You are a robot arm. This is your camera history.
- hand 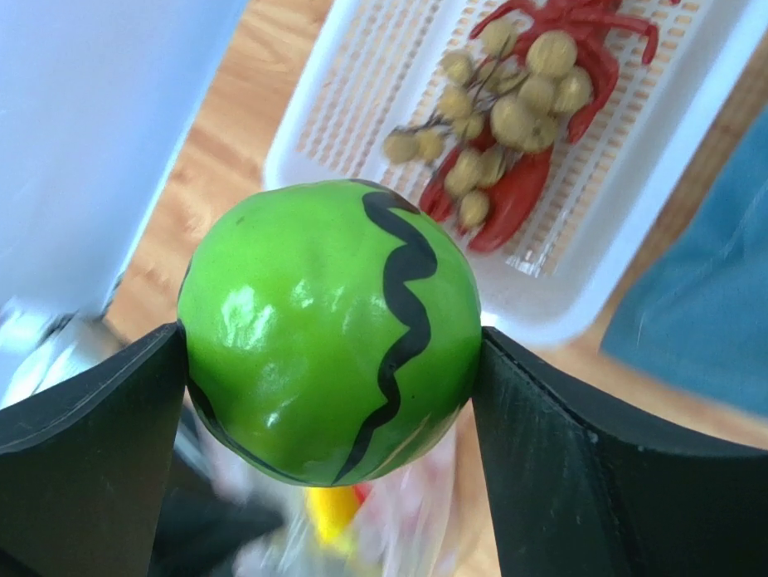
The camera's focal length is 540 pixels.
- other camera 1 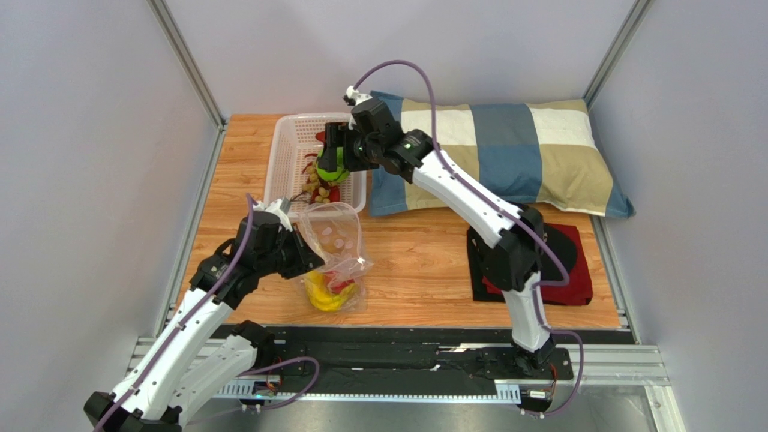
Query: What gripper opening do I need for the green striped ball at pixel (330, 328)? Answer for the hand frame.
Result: Just about 6.9 centimeters.
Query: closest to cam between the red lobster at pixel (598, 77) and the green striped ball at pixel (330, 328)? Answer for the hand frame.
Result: That would be the green striped ball.
